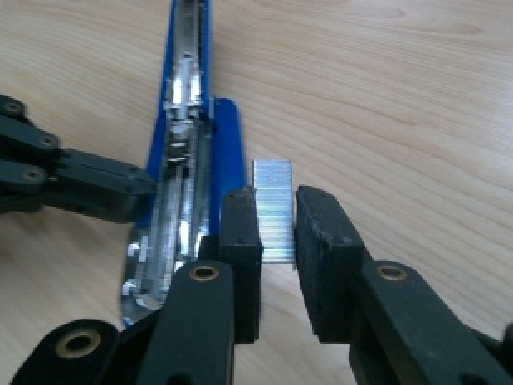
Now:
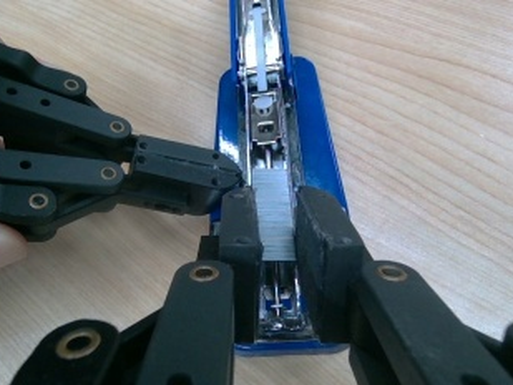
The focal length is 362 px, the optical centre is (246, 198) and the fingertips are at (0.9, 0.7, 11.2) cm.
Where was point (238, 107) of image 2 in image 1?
[161, 134]
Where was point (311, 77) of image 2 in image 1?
[232, 113]
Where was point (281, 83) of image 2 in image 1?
[199, 115]
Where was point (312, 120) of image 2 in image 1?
[229, 147]
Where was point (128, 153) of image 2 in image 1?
[55, 163]
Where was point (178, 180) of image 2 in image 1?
[95, 185]
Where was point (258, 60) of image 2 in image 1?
[181, 97]
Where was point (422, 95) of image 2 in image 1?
[326, 129]
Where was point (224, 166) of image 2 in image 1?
[140, 177]
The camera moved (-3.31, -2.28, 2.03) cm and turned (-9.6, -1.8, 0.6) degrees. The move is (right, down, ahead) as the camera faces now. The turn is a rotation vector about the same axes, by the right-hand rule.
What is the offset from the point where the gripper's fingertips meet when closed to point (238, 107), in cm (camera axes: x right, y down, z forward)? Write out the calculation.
Same point in image 1: (161, 134)
Lens distortion: small
Without the rotation = (161, 134) rotated by (9.6, 1.8, -0.6) degrees = (168, 71)
Disparity in x = 168 − 238 = -70 px
Pixels from centre = 168 − 246 = -78 px
Depth = (focal length × move right − pixels from centre × move ahead) / disparity = (362 × (-3.31) − (-78) × 2.03) / (-70) = (-1198.22 − (-158.34)) / (-70) = -1039.88 / (-70) = 14.9 cm
Right of the camera = (x − centre x) × depth / focal length = (238 − 246) × 14.9 / 362 = -0.3 cm
Down from the camera = (y − centre y) × depth / focal length = (107 − 198) × 14.9 / 362 = -3.7 cm
From the fingertips = (right, down, depth) − fingertips = (-0.3, -3.7, 14.9) − (0.9, 0.7, 11.2) = (-1.2, -4.4, 3.7) cm
Between the fingers? no
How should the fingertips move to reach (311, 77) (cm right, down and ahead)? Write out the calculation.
Same point in image 1: (232, 113)
Lens distortion: small
Without the rotation = (232, 113) rotated by (9.6, 1.8, -0.6) degrees = (242, 46)
Disparity in x = 242 − 311 = -69 px
Pixels from centre = 242 − 246 = -4 px
Depth = (focal length × move right − pixels from centre × move ahead) / disparity = (362 × (-3.31) − (-4) × 2.03) / (-69) = (-1198.22 − (-8.12)) / (-69) = -1190.1 / (-69) = 17.2 cm
Right of the camera = (x − centre x) × depth / focal length = (311 − 246) × 17.2 / 362 = 3.1 cm
Down from the camera = (y − centre y) × depth / focal length = (77 − 198) × 17.2 / 362 = -5.7 cm
From the fingertips = (right, down, depth) − fingertips = (3.1, -5.7, 17.2) − (0.9, 0.7, 11.2) = (2.2, -6.4, 6.0) cm
Between the fingers? no
